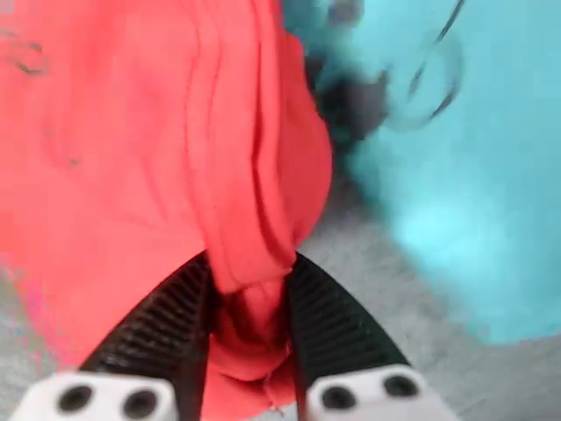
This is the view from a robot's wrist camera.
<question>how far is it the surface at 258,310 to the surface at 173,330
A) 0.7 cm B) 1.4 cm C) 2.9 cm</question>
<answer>C</answer>
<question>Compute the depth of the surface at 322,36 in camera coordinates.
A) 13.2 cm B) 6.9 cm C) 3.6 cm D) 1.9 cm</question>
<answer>A</answer>
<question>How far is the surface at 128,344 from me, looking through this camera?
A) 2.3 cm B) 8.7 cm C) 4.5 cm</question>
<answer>B</answer>
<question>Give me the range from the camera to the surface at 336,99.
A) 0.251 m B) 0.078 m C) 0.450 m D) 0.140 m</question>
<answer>D</answer>
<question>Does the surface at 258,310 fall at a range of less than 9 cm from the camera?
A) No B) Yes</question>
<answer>A</answer>
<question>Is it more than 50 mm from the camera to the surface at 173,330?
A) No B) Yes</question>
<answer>B</answer>
